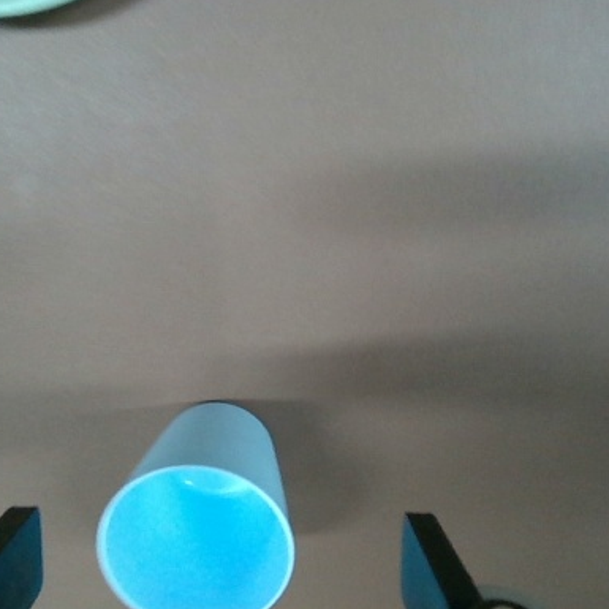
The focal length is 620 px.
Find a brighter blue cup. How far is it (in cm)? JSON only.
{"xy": [195, 535], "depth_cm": 29.1}
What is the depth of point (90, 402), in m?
0.315
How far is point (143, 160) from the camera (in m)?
0.281
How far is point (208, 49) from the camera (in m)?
0.267
